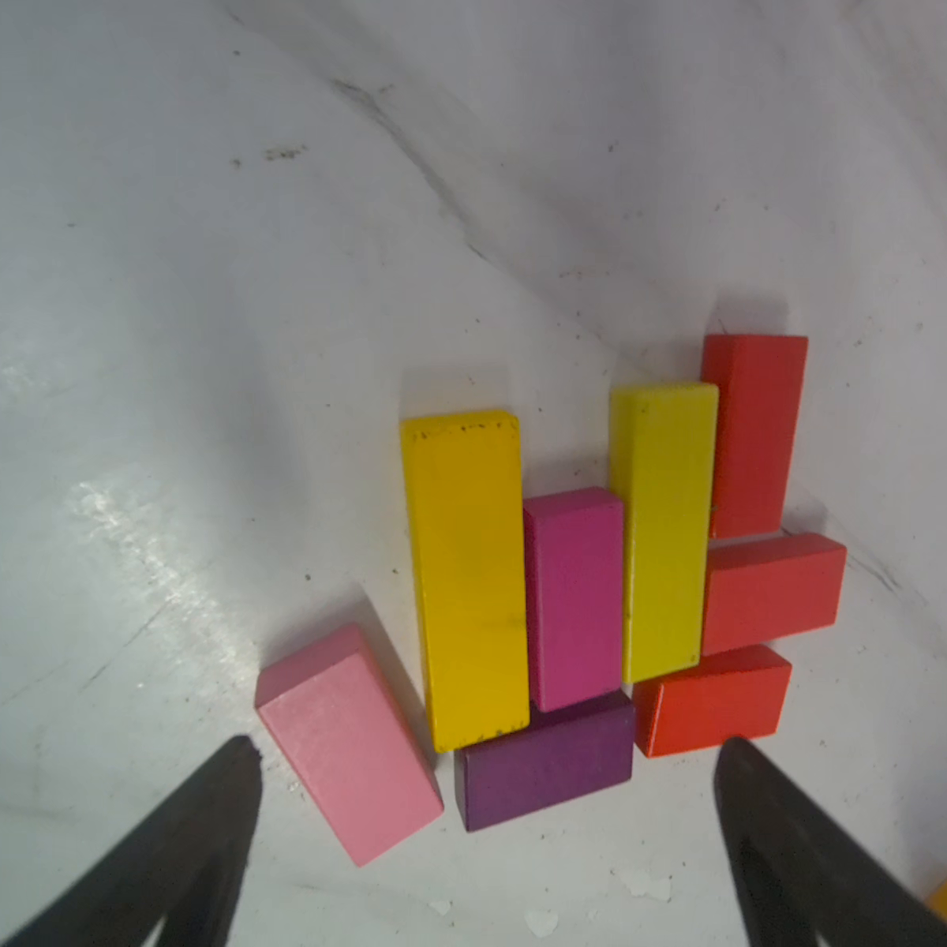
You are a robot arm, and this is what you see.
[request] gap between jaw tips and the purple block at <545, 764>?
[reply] 8.3 cm
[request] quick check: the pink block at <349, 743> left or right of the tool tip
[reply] Left
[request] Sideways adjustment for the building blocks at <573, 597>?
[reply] 2.3 cm to the right
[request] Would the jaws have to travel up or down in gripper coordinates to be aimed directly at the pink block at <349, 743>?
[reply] Down
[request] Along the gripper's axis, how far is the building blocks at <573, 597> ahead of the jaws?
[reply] 6.1 cm
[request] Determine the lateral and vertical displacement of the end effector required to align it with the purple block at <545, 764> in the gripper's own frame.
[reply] 1.6 cm to the right; 6.6 cm down
